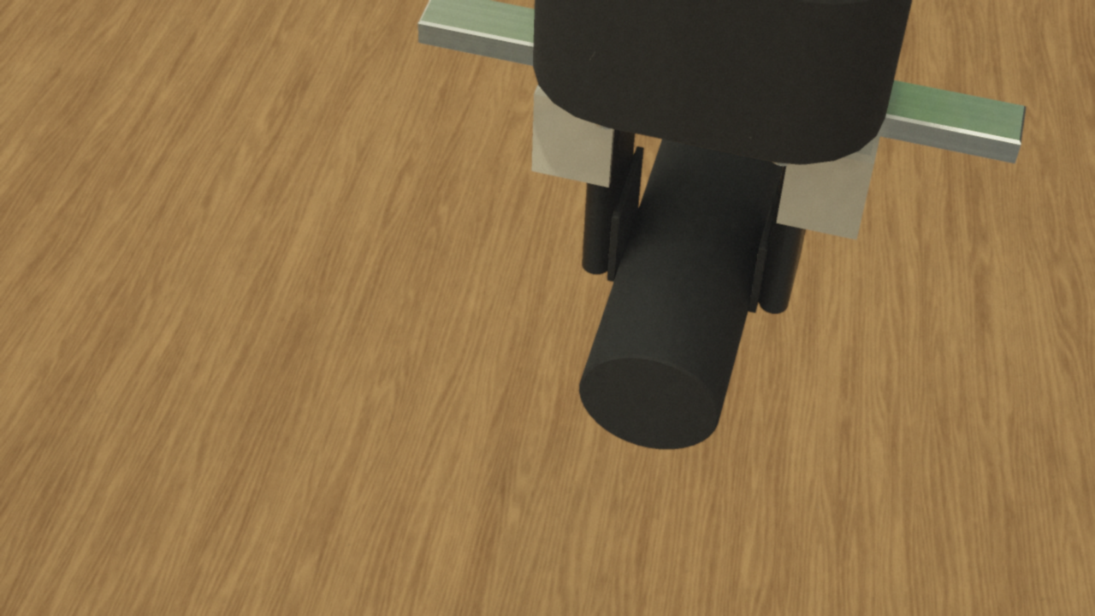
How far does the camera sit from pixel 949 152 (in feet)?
8.031

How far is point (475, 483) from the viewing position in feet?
6.379

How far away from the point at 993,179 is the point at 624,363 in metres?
2.124

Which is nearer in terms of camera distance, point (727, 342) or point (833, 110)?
point (833, 110)

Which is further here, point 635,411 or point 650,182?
point 650,182

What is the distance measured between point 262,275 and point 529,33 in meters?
1.955

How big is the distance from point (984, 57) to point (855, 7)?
2454 millimetres

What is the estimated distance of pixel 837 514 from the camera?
74.22 inches

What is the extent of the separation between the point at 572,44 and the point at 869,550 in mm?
1585

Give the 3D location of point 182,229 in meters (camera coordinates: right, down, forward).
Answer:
(-0.485, -0.104, 2.364)

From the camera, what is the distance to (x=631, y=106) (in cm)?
32.4

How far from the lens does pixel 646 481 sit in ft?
6.357

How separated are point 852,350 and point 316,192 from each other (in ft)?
2.550

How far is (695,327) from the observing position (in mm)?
361

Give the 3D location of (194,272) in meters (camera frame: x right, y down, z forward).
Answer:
(-0.454, -0.046, 2.284)

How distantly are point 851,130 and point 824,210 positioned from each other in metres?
0.034

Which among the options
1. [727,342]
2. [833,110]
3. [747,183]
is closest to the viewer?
[833,110]

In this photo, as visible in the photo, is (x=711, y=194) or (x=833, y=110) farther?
(x=711, y=194)

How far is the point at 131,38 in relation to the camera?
9.188 ft

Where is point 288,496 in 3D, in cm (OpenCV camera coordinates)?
(-28.2, 20.6, 193.9)

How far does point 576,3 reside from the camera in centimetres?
31.2

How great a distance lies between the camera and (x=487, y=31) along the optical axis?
0.353 meters

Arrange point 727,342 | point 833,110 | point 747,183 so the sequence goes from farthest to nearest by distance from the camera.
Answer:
point 747,183 → point 727,342 → point 833,110
